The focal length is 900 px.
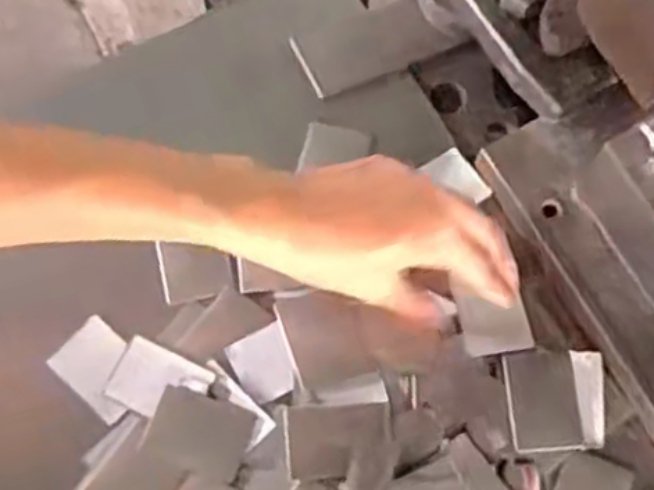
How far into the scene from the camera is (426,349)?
457mm

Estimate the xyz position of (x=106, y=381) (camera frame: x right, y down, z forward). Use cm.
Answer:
(-10.9, 6.8, 44.8)

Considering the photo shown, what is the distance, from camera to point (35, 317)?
527 millimetres

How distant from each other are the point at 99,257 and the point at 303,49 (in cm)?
17.1

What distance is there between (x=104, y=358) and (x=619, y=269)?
264 millimetres

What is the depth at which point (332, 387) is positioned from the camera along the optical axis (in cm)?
44.4

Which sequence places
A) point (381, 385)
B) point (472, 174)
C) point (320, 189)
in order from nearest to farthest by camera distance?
point (320, 189), point (381, 385), point (472, 174)

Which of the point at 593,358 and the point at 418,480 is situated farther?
the point at 593,358

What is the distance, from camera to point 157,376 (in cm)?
44.5

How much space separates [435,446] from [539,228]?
0.446 feet

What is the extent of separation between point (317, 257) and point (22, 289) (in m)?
0.217

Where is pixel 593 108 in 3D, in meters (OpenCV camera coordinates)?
(0.141, -0.072, 0.478)

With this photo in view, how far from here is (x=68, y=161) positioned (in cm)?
35.9

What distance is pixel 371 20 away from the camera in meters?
0.533

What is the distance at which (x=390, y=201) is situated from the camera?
0.393m

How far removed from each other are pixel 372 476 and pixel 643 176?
185mm

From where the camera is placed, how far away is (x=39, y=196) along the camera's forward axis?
0.351 meters

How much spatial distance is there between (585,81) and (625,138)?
0.065 metres

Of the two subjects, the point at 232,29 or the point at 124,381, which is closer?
the point at 124,381

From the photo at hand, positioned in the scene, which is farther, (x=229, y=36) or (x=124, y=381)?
(x=229, y=36)

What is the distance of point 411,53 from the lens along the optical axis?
0.521 meters

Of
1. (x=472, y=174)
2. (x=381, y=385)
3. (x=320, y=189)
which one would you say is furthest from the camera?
(x=472, y=174)

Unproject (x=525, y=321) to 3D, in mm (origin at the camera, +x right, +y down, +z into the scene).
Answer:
(101, 39, 457)
